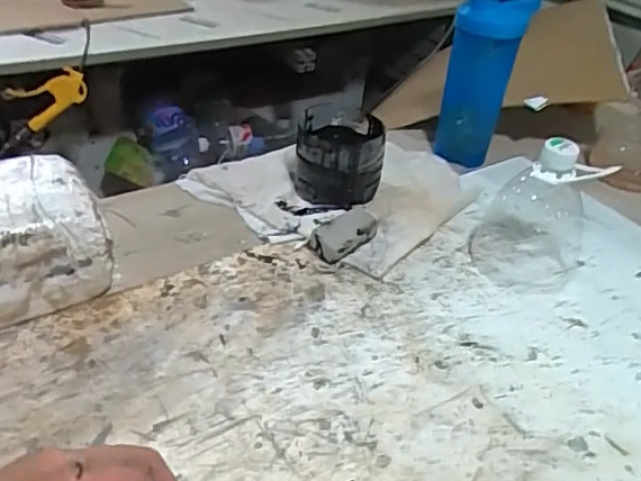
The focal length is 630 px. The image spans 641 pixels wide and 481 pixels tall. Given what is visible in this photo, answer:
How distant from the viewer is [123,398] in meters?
0.510

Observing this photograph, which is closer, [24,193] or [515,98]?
[24,193]

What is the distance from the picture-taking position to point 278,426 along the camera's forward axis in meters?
0.498

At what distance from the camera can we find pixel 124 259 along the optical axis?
66.4 cm

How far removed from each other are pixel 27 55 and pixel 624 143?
3.430 ft

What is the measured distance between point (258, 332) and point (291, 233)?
0.497 feet

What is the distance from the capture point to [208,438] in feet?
1.593

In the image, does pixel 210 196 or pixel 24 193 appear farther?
pixel 210 196

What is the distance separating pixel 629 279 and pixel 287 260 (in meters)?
0.370

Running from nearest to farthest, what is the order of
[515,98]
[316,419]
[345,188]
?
[316,419] → [345,188] → [515,98]

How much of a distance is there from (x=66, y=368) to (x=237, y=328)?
5.84 inches

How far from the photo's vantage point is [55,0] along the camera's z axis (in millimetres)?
1490

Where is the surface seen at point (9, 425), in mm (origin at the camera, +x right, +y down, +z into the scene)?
(-237, 141, 481)

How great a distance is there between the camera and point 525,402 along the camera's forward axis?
538 mm

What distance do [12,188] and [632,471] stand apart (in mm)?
566

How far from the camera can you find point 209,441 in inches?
19.04

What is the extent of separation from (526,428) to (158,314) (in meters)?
0.340

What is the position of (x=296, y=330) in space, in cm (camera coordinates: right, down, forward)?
(-2.2, 8.4, 58.4)

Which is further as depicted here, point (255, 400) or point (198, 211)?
point (198, 211)

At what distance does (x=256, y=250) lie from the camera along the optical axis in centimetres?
68.1

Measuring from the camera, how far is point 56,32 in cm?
129.4

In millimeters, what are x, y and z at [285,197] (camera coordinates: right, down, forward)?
(-42, -52, 757)

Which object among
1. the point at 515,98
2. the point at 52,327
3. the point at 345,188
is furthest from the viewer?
the point at 515,98
